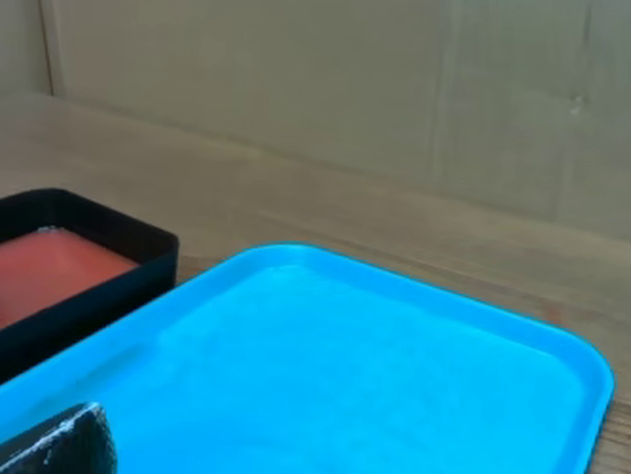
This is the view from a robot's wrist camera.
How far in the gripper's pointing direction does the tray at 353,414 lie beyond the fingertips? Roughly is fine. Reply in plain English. Only counting the approach direction, the tray at 353,414 is forward of the fingertip plane by 20 centimeters.
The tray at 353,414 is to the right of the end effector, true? no
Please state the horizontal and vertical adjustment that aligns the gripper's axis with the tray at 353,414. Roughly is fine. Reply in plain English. The sideways and vertical offset from the gripper's axis to the tray at 353,414 is 3 centimeters to the left and 18 centimeters down.
